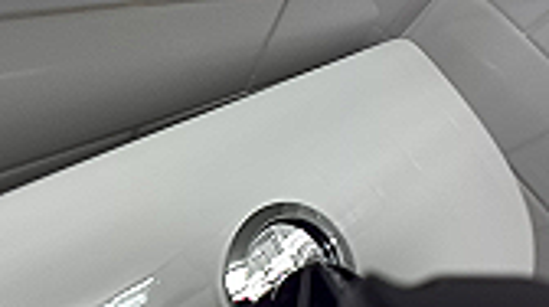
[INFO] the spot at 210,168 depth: 140 millimetres
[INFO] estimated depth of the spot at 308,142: 167 millimetres
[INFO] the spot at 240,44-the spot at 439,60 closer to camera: the spot at 240,44
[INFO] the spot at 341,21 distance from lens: 212 millimetres
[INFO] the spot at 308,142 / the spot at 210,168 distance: 59 millimetres
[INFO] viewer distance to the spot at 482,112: 283 millimetres
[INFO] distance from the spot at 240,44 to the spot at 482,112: 253 millimetres
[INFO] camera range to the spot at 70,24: 98 millimetres
